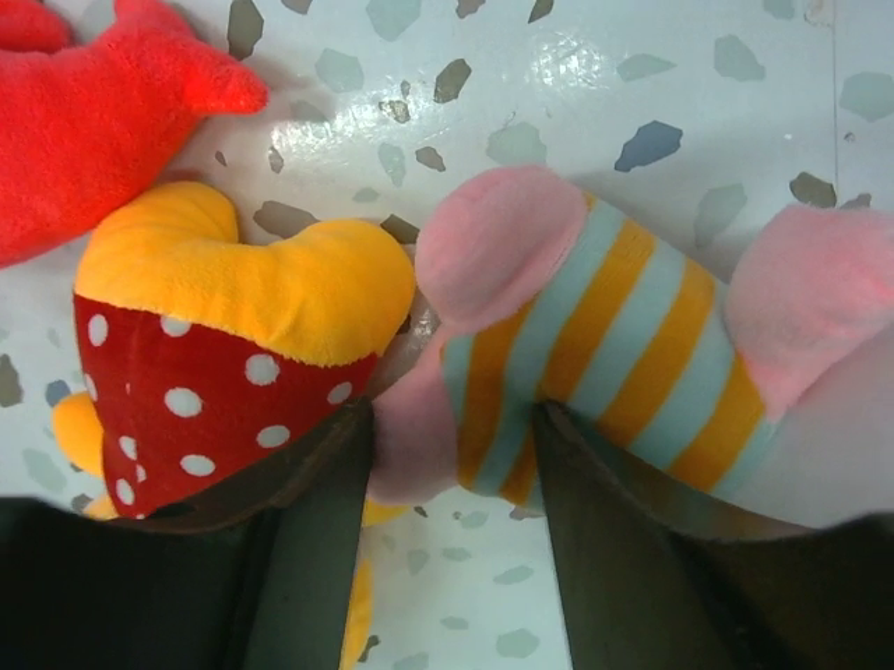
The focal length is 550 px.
- the pink stuffed toy at (x=563, y=303) offset from the jaw tips along pointing direction: 0.7cm.
- the pink stuffed toy at (x=563, y=303) L-R distance from jaws: Right 2.6cm.
